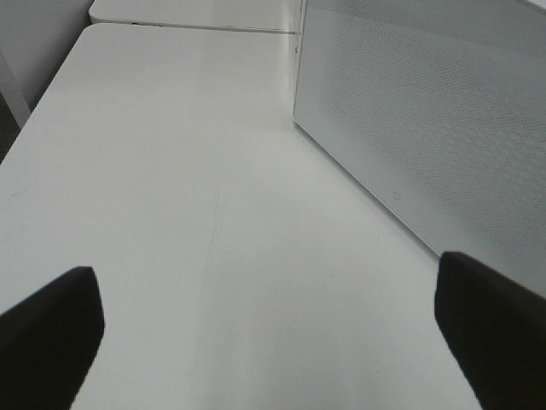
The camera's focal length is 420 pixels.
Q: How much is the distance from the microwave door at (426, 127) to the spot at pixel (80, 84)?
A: 513 mm.
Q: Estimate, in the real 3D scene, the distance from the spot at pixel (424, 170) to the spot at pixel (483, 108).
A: 93 mm.
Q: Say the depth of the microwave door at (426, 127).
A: 379 mm.
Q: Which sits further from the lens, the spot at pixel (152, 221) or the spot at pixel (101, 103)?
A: The spot at pixel (101, 103).
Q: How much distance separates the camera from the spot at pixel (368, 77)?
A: 418 mm.
